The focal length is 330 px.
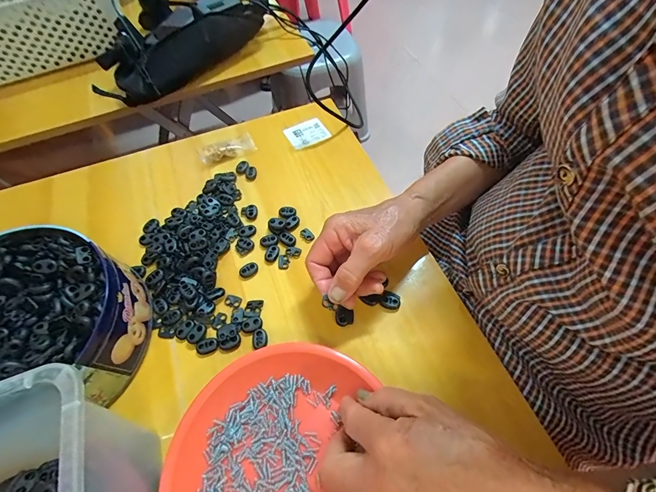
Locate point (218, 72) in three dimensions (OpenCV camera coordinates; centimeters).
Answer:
(-19.3, -30.8, 57.7)

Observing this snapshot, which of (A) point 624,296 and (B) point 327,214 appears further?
(B) point 327,214

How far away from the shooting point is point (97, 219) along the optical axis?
489 mm

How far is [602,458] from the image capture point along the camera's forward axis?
300mm

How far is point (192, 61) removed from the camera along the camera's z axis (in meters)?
0.543

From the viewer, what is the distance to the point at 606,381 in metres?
0.256

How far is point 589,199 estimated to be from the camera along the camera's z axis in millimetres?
185

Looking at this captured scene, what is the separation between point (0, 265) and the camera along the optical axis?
32.5 centimetres

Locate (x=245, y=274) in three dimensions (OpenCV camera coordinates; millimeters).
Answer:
(-94, 32, 370)

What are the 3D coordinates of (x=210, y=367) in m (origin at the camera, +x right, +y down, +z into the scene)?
(-0.117, 0.122, 0.326)

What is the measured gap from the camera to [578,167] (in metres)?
0.180

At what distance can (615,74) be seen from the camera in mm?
171

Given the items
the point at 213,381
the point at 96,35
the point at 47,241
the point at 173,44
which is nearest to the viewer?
the point at 213,381

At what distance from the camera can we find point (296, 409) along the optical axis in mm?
299

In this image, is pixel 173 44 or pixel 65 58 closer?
pixel 173 44

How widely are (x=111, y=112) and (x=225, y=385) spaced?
1.659 feet

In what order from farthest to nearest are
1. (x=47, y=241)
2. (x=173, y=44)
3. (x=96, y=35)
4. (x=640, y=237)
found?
1. (x=96, y=35)
2. (x=173, y=44)
3. (x=47, y=241)
4. (x=640, y=237)

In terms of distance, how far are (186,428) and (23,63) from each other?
28.05 inches

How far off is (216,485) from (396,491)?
6.20 inches

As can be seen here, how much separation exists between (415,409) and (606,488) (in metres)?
0.113

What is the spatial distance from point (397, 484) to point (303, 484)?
10.5 cm

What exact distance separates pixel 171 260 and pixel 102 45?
50.6 centimetres
